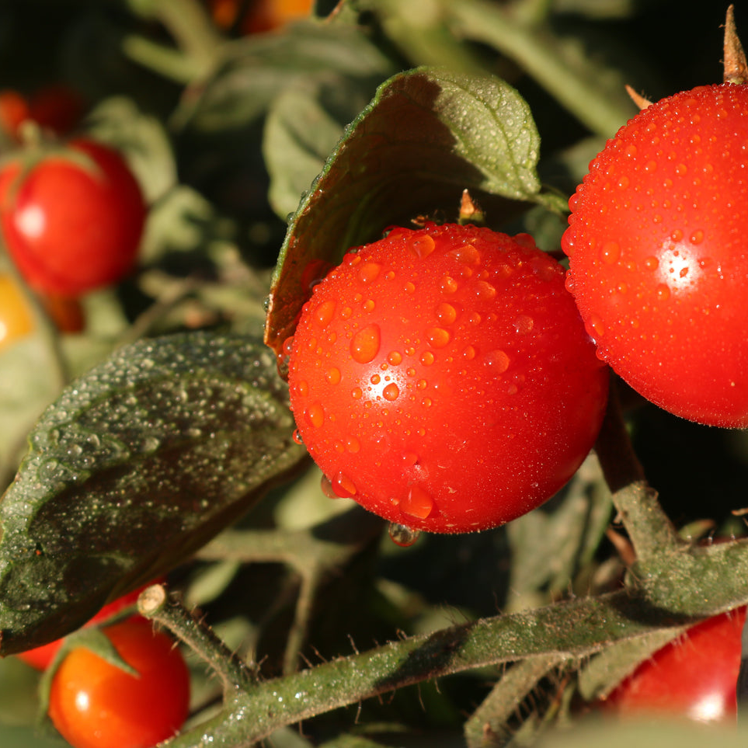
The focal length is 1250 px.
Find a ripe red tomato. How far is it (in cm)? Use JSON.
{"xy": [740, 255], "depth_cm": 9.1}
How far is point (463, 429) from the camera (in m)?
0.100
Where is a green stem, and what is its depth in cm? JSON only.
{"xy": [634, 488], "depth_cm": 10.9}
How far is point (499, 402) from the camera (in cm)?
10.0
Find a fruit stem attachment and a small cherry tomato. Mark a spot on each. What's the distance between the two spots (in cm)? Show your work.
Fruit stem attachment: pixel (196, 637), depth ≈ 10.9 cm
Small cherry tomato: pixel (445, 379), depth ≈ 10.0 cm
Gap across the image ≈ 3.1 cm
Depth gap = 10.9 - 10.0 = 0.9 cm
Straight-line distance = √(gap across the image² + depth gap²) = √(3.1² + 0.9²) = 3.2 cm
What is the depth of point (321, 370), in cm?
10.3
